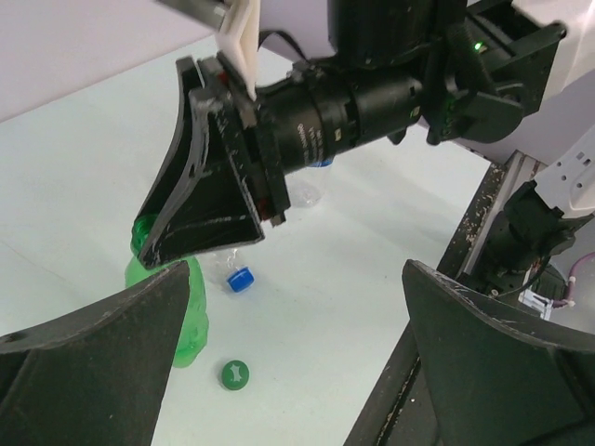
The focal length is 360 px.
So, is the green cap seen at (234, 373) currently left of my fingers? Reply YES or NO.
YES
Assuming the fingertips can cover 13 centimetres in a straight line, is the green bottle seen at (195, 325) too far for them to reach? Reply YES or NO.
YES
